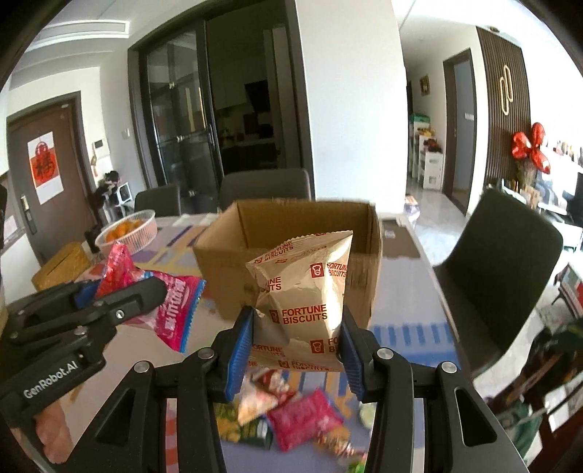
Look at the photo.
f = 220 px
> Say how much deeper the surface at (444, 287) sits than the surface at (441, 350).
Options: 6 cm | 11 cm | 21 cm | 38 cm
38 cm
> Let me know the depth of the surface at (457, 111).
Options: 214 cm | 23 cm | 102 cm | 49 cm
214 cm
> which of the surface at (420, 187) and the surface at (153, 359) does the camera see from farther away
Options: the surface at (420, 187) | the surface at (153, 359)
the surface at (420, 187)
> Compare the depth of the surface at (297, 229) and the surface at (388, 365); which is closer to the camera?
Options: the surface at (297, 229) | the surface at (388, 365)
the surface at (388, 365)
